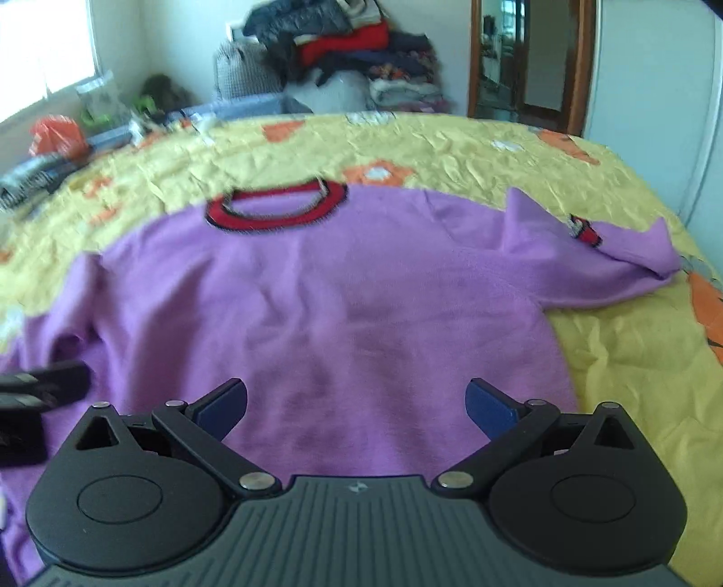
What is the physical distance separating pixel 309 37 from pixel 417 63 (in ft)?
2.17

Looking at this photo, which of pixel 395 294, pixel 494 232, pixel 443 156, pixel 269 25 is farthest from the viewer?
pixel 269 25

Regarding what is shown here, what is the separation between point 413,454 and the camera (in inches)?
6.73

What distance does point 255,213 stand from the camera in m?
0.36

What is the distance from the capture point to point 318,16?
136.9 centimetres

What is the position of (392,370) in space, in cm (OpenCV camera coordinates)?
(2.1, 4.3, 21.3)

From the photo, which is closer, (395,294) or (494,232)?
(395,294)

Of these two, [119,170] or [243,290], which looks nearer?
[243,290]

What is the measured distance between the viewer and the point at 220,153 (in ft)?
1.85

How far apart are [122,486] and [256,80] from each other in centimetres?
209.5

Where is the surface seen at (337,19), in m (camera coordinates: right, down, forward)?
(-0.116, -1.545, 1.359)

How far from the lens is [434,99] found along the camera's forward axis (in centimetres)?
180.3

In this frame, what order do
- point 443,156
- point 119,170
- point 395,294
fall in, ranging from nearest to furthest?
1. point 395,294
2. point 443,156
3. point 119,170

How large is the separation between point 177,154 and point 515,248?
67.6 cm

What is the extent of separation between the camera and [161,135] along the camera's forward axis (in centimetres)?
73.9

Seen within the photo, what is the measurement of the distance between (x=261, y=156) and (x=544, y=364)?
1.718 feet

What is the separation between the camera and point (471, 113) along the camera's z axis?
82.70 inches

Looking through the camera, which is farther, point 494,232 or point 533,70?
point 533,70

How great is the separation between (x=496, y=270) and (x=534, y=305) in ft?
0.16

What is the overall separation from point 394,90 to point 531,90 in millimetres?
2449

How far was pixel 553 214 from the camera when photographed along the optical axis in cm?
34.3

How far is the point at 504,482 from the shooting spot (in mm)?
53

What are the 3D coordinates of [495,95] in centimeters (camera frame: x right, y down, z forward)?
(157.9, -238.6, 312.9)
